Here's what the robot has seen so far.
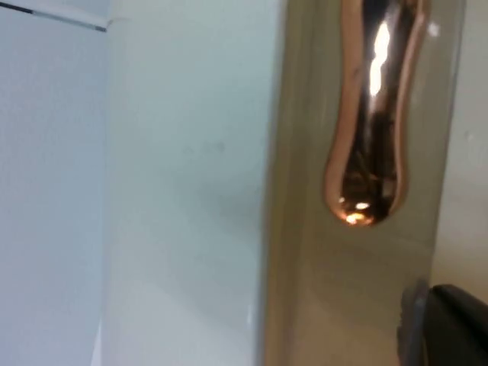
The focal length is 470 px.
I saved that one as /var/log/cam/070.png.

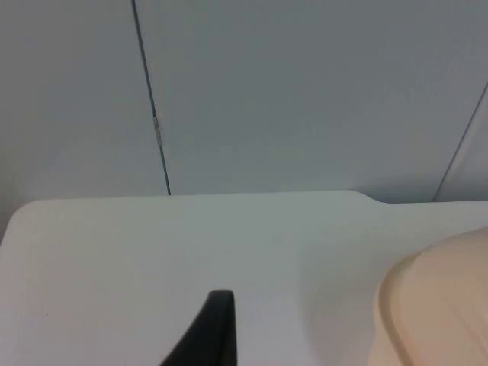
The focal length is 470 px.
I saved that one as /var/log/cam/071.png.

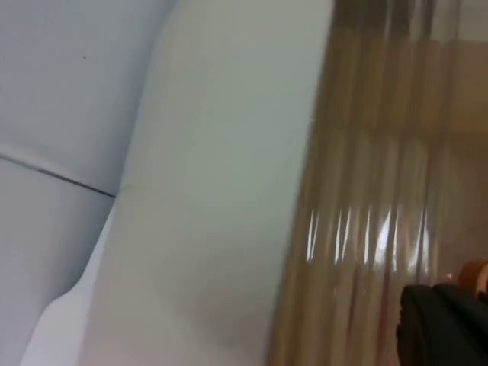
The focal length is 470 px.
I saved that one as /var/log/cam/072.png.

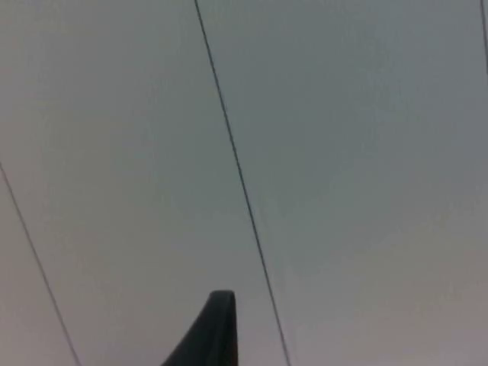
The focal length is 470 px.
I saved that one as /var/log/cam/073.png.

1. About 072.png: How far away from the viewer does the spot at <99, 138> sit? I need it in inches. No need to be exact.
19 inches
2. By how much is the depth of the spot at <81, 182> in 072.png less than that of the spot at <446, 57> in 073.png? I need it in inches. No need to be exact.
5 inches
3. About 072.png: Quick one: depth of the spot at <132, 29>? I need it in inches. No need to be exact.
19 inches
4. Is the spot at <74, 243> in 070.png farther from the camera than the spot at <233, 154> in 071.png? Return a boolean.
False
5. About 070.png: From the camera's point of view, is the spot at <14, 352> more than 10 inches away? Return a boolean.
True
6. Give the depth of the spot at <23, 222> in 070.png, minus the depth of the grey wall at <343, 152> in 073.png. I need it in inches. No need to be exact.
-10 inches
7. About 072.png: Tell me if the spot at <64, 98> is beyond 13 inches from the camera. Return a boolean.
True
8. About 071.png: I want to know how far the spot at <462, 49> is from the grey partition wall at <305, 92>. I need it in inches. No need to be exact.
7 inches
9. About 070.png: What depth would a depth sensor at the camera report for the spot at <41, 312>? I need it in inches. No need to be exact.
19 inches
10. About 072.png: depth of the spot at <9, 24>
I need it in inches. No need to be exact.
15 inches
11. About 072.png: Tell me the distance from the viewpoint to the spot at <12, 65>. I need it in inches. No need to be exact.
15 inches
